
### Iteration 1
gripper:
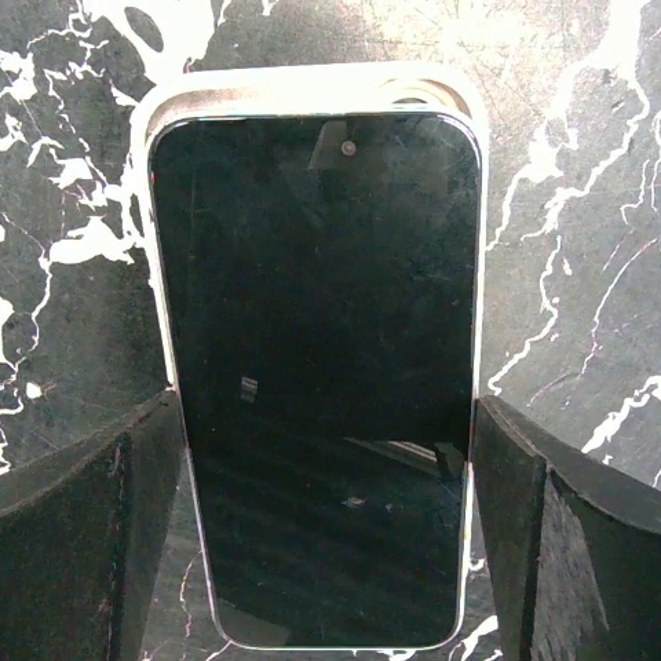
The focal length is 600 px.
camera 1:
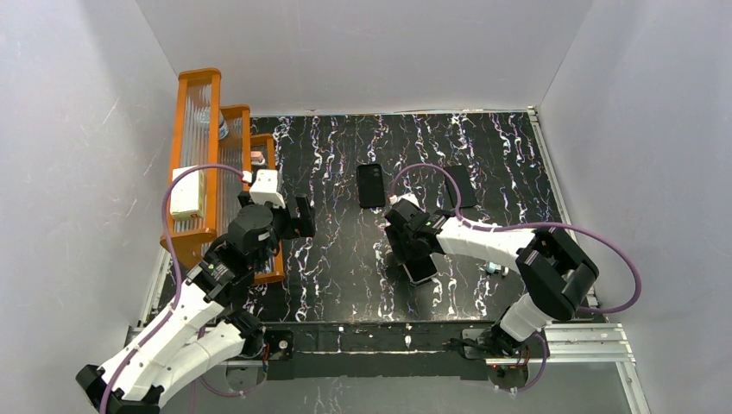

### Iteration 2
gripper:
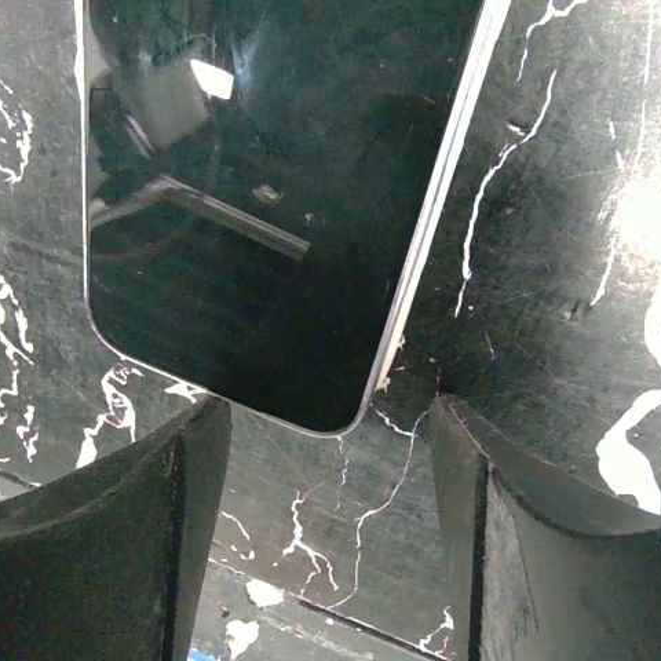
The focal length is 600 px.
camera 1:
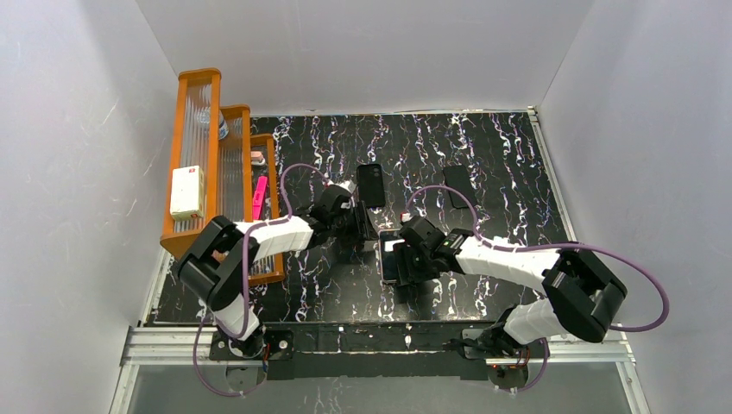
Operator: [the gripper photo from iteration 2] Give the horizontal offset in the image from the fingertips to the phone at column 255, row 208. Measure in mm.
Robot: 12 millimeters left
